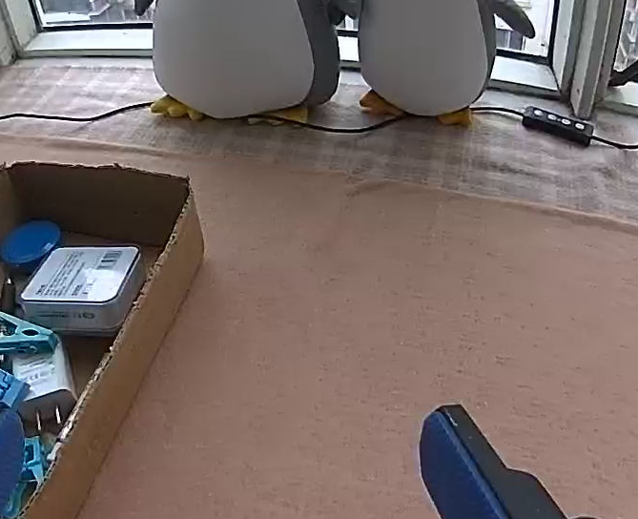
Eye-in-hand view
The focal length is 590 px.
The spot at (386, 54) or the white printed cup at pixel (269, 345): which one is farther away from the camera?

white printed cup not found

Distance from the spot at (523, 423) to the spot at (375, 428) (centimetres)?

8.8 cm

